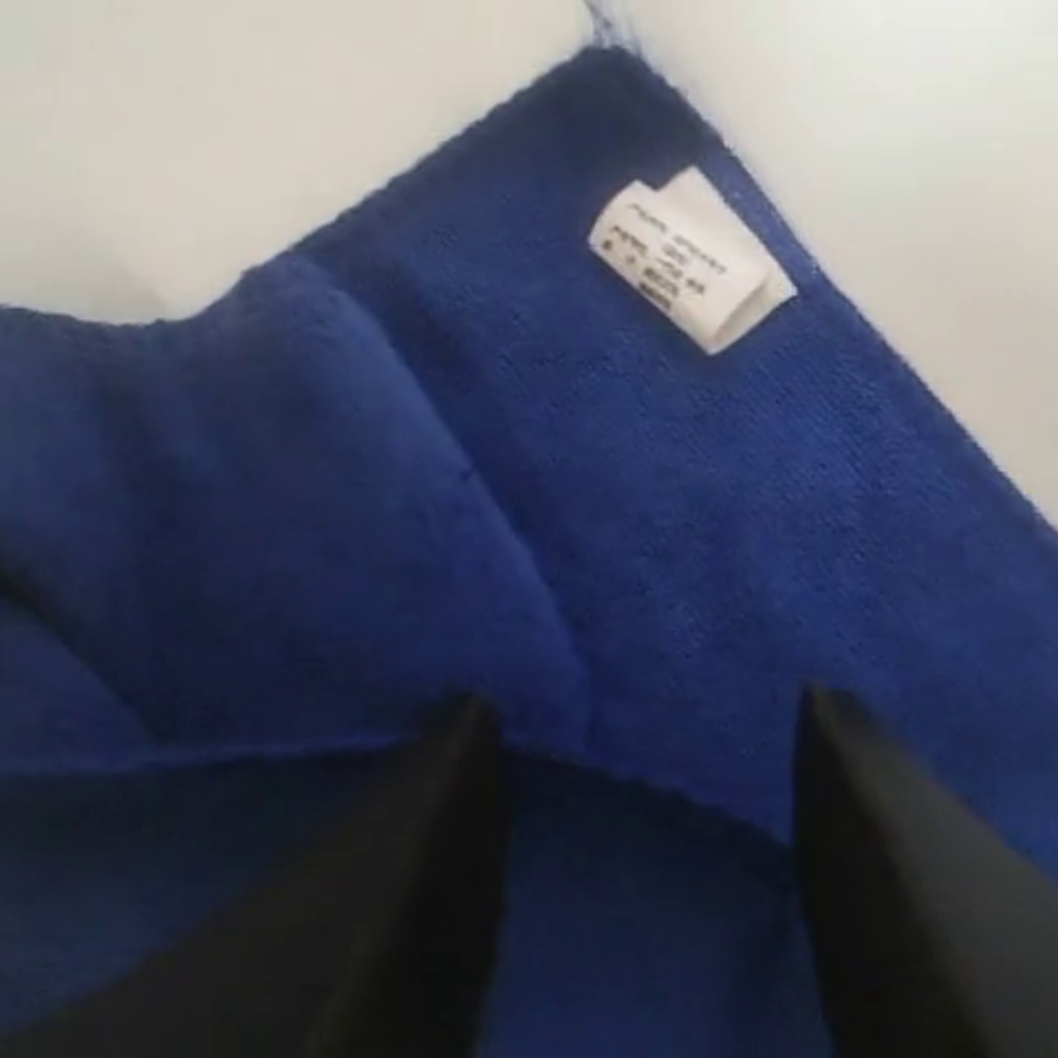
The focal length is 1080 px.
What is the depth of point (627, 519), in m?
0.146
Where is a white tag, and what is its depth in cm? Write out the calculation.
Position in the image: (691, 258)
Edges: (627, 188), (749, 330)
Size in pixels = sqrt((749 - 627)^2 + (330 - 188)^2) = 187 px
Physical size: about 2.7 cm
Distance from the camera = focal length * physical size / size in pixels = 1080 * 2.7 / 187 = 15.6 cm
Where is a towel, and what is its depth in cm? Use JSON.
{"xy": [814, 508], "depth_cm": 14.3}
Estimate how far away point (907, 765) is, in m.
0.097
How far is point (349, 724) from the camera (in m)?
0.140
